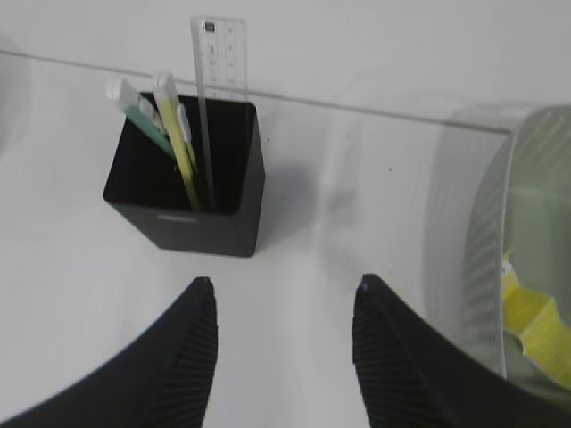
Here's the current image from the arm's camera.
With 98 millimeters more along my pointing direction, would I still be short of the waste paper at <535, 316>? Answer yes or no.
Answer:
yes
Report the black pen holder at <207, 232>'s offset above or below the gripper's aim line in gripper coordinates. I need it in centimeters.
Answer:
It's 5.3 centimeters down in the gripper's frame.
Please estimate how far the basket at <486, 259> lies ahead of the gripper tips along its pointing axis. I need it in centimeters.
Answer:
Around 10.9 centimeters forward.
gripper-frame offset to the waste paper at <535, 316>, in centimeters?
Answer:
Shift 16.5 centimeters to the right, 11.4 centimeters down and 12.3 centimeters forward.
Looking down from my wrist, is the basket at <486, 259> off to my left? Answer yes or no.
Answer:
no
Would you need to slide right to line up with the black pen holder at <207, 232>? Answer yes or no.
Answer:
no
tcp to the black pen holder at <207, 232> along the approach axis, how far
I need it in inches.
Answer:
I'd say 5.1 inches.
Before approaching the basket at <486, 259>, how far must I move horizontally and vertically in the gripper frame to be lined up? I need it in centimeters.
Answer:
The in-plane displacement from the gripper axis to the basket at <486, 259> amounts to 11.7 centimeters to the right and 6.1 centimeters down.
